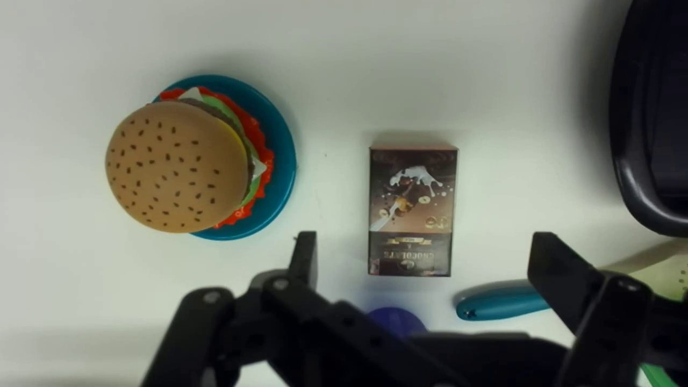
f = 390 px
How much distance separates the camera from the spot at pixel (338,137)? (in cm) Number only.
23.6
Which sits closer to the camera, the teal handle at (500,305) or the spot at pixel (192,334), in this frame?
spot at pixel (192,334)
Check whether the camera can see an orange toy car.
nope
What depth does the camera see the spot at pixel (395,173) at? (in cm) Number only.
22.0
